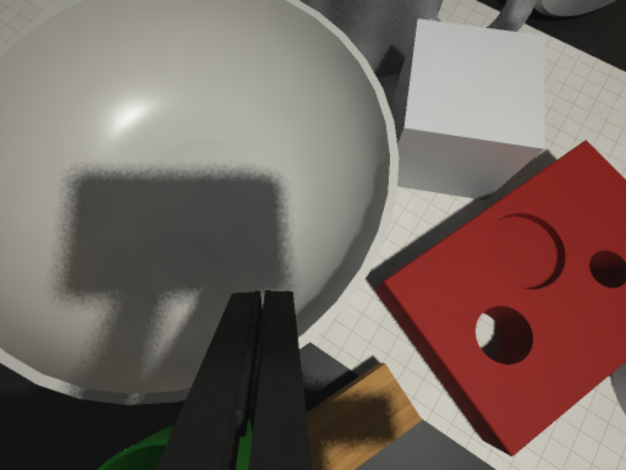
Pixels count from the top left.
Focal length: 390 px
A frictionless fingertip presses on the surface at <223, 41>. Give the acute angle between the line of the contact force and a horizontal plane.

36°

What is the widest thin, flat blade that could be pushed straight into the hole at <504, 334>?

2.1 centimeters

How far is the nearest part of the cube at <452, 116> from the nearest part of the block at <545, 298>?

0.5 centimeters

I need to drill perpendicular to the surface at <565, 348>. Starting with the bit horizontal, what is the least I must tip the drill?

90°

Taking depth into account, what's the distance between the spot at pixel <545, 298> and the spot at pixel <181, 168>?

16.3 centimeters

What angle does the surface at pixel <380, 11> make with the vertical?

0°

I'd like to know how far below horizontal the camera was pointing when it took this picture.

74°

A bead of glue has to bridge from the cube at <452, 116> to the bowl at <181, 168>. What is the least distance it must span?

0.4 centimeters

